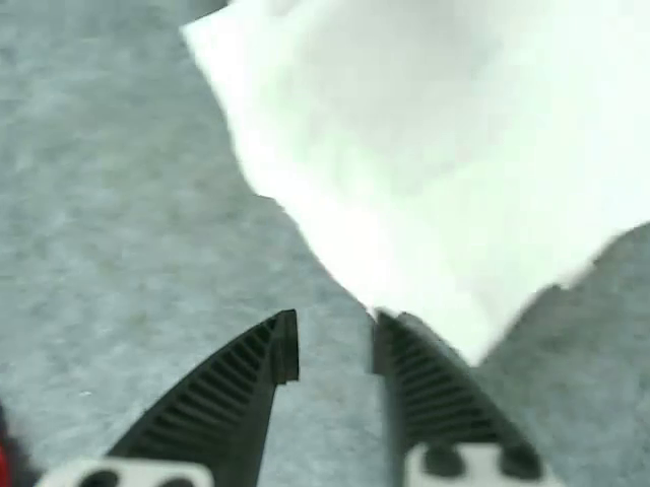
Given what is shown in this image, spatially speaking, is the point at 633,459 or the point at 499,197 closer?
the point at 499,197

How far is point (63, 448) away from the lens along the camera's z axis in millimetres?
228

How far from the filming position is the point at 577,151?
7.14 inches

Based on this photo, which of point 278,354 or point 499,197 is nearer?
point 278,354

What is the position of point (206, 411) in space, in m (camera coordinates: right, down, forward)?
(-0.023, 0.033, 0.091)

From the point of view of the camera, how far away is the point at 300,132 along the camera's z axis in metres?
0.182

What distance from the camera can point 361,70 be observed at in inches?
6.91

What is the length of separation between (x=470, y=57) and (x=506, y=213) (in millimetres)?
63

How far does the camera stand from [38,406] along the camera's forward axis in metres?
0.221

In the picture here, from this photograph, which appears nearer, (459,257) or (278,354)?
(278,354)

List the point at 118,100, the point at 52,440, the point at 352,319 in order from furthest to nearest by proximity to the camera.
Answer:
the point at 52,440, the point at 352,319, the point at 118,100

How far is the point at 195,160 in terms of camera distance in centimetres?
18.6

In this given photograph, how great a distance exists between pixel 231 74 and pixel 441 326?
138mm

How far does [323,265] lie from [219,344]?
61 mm

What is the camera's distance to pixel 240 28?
0.172m

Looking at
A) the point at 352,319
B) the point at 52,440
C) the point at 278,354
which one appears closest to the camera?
the point at 278,354

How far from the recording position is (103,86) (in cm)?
17.9

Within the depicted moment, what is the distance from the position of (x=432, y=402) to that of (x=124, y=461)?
58mm

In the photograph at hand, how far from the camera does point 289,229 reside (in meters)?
0.194

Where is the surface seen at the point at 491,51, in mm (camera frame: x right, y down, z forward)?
(63, -73, 173)

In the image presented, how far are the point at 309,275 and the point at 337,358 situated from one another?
43mm

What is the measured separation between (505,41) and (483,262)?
0.087 meters

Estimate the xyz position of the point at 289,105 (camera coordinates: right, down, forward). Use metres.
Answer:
(-0.013, -0.055, 0.179)
